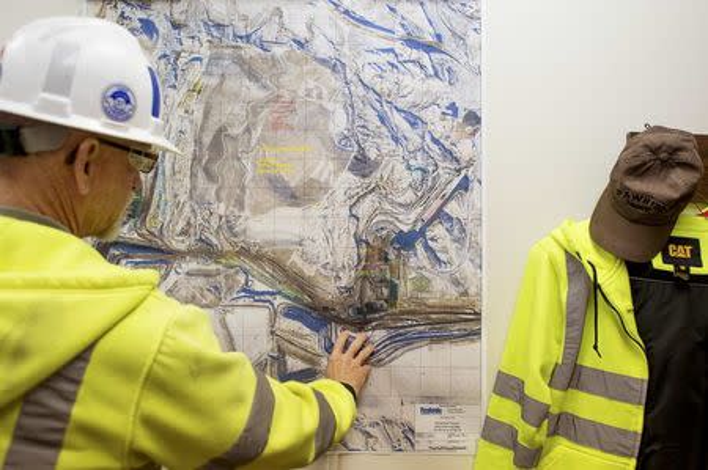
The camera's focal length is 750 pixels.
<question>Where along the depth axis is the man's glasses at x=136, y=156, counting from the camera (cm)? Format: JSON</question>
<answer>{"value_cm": 128.8}</answer>
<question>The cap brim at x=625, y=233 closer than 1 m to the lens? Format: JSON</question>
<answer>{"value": false}</answer>
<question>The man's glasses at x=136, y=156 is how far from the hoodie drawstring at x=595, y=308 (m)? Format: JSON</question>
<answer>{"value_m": 0.984}</answer>
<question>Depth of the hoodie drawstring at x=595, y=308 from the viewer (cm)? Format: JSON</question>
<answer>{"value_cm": 160.2}</answer>
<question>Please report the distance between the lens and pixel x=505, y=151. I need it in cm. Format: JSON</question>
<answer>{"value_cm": 171.1}</answer>
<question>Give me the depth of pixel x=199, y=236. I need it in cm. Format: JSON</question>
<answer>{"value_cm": 173.4}</answer>
